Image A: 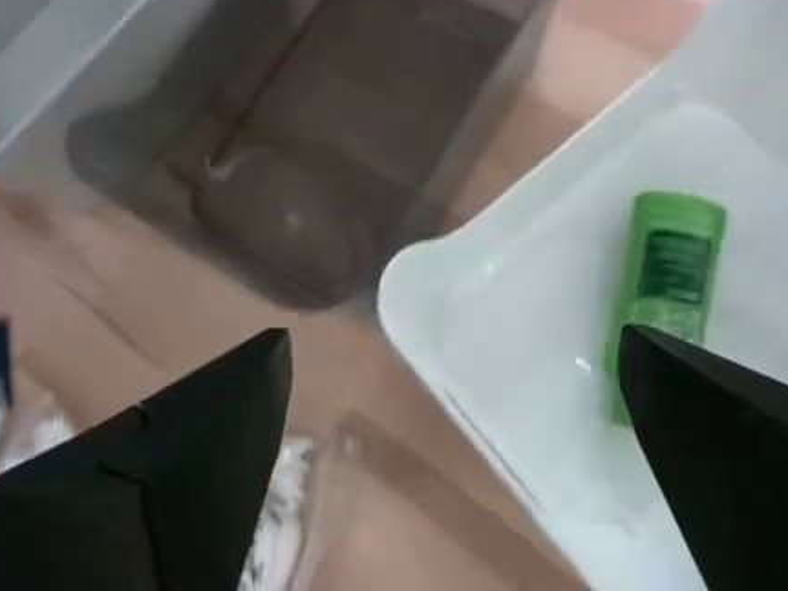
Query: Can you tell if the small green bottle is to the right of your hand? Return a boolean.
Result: true
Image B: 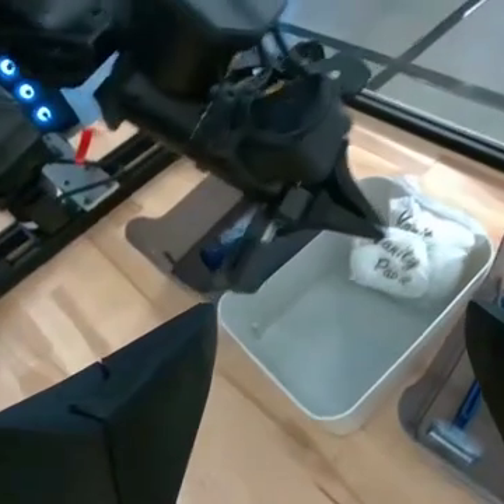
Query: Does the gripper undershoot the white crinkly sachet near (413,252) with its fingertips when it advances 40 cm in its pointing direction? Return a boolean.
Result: false
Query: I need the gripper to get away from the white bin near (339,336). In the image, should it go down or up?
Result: up
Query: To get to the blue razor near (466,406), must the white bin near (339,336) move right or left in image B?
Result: right
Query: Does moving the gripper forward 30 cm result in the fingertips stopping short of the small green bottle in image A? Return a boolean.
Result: false
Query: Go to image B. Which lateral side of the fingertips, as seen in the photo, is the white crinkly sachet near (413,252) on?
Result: right
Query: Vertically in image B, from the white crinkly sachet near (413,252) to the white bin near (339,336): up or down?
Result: down
